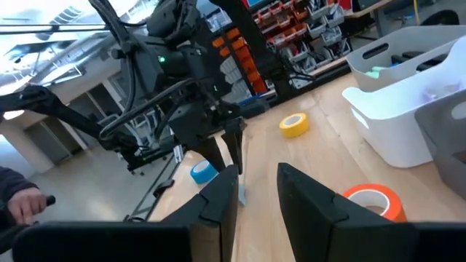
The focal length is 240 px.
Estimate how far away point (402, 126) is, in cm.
26.0
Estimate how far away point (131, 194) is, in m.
2.940
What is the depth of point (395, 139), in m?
0.273
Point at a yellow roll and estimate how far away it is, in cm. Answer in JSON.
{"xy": [295, 123], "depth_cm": 49.5}
